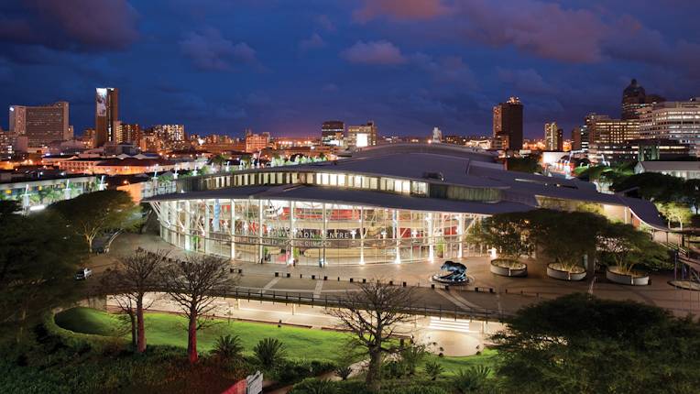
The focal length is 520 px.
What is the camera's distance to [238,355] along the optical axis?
110 feet

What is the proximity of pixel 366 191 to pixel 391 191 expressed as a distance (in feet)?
11.2

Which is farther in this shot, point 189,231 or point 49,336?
point 189,231

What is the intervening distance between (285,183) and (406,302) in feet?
118

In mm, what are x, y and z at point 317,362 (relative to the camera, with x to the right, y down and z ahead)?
(-2139, 10875, 33938)

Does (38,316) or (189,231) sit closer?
(38,316)

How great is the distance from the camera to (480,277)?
52.1m

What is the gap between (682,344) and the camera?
19.9 m

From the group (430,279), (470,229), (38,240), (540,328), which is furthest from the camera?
(470,229)

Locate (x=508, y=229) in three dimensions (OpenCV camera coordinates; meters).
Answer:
(16.23, 3.34, 53.00)

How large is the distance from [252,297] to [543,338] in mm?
26954

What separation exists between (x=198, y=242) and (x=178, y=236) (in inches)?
170

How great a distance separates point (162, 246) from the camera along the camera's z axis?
67438 mm

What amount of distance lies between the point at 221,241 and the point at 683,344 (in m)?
50.3

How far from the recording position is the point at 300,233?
60.7 meters

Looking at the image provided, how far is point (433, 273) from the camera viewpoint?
5391cm

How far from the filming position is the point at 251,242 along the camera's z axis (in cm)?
6025

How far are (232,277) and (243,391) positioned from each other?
23.2 m

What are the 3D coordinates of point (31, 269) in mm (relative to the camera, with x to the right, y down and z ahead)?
(-20550, 4701, 33312)

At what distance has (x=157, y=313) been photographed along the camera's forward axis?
150ft

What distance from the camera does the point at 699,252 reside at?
60.6m

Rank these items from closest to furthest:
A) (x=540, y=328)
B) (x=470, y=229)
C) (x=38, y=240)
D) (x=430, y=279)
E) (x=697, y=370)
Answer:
(x=697, y=370), (x=540, y=328), (x=38, y=240), (x=430, y=279), (x=470, y=229)

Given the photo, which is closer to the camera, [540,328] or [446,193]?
[540,328]
